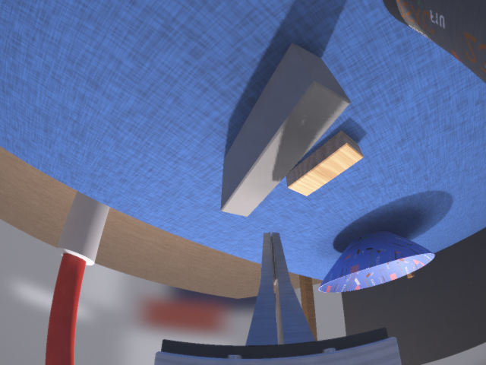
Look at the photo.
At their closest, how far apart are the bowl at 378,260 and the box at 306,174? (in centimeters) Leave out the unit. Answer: 13.1
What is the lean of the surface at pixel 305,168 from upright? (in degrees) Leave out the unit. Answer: 1
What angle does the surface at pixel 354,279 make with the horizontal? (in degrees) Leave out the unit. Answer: 49
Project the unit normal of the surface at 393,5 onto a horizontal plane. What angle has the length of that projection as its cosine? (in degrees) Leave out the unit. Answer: 1
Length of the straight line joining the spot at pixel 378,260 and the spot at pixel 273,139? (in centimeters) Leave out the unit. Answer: 22.4
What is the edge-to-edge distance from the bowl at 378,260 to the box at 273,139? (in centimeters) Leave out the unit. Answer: 17.6
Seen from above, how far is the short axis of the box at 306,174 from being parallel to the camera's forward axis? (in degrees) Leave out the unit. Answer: 56
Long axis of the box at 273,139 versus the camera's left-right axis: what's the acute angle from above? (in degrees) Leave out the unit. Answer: 66
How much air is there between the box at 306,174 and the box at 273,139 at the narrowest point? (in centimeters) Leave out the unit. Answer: 3.4
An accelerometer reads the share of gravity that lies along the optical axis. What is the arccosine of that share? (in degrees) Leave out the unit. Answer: 53
